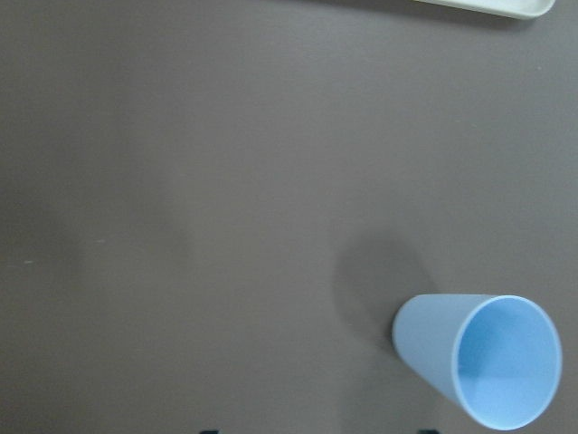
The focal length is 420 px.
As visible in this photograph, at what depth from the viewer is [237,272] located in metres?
0.284

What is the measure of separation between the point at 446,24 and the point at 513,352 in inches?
9.97

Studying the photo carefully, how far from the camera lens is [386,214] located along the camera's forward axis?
1.041ft

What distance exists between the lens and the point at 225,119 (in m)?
0.286

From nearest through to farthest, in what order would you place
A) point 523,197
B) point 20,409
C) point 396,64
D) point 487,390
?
point 20,409, point 487,390, point 396,64, point 523,197

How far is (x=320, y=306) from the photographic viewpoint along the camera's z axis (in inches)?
11.79

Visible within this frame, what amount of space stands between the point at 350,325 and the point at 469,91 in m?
0.211

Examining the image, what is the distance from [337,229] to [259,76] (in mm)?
122

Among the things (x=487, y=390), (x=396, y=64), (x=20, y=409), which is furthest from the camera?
(x=396, y=64)

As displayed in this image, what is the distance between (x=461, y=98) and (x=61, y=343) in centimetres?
33.8

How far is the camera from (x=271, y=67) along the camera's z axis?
0.297m

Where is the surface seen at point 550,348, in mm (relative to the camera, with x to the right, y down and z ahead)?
(161, 81, 258)

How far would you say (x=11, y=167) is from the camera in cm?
25.0

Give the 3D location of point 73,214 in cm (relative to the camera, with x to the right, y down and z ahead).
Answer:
(-13.2, -0.2, 25.8)

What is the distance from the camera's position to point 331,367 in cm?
30.0

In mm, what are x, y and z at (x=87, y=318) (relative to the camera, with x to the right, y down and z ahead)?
(-124, 62, 258)

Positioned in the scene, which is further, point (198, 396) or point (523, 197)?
point (523, 197)

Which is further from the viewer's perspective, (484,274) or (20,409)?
(484,274)

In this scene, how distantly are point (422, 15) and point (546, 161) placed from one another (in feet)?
0.536

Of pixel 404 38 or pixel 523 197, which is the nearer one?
pixel 404 38

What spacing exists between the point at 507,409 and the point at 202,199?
235 mm

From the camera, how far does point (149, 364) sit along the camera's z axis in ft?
0.874

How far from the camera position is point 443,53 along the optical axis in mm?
337
